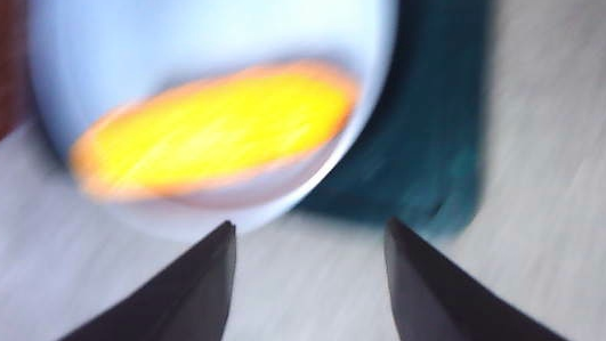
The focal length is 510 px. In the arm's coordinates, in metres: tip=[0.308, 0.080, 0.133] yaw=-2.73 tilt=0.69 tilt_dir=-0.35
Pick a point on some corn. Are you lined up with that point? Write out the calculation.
Corn: pixel (215, 129)
Going straight down, the gripper lands at: (438, 204)
Error right in the picture ≈ -0.081 m
Error up in the picture ≈ 0.030 m
Picture right, in the arm's axes = (cos(yaw), sin(yaw)) = (cos(-2.73), sin(-2.73)) = (-0.916, -0.400)
Picture up, in the arm's axes = (-sin(yaw), cos(yaw)) = (0.400, -0.916)
Move = error right * picture right + error up * picture up = -0.081 * (-0.916, -0.400) + 0.030 * (0.400, -0.916) = (0.086, 0.005) m
New position = tip + move = (0.308, 0.080) + (0.086, 0.005) = (0.394, 0.085) m
Length of the move = sqrt(0.086^2 + 0.005^2) = 0.086 m
Lined up (within 0.02 m)? 0.086 >= 0.02, so no
